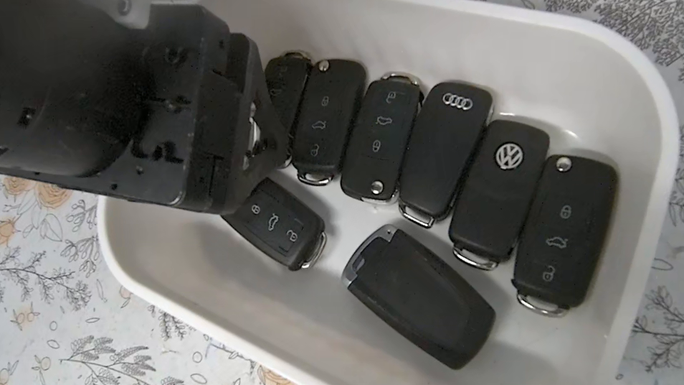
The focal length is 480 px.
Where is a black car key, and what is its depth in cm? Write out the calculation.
Pixel: (396, 276)
Edge pixels: (359, 246), (481, 346)
Span in the image = sqrt((481 - 359)^2 + (346 - 246)^2) = 158 px
Physical span ≈ 7.5 cm
Distance = focal length * physical span / span in the image = 480 * 7.5 / 158 = 22.8 cm
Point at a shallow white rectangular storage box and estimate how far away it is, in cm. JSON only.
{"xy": [578, 70], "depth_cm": 20.4}
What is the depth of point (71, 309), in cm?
32.3
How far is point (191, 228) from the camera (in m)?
0.291
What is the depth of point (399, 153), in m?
0.252
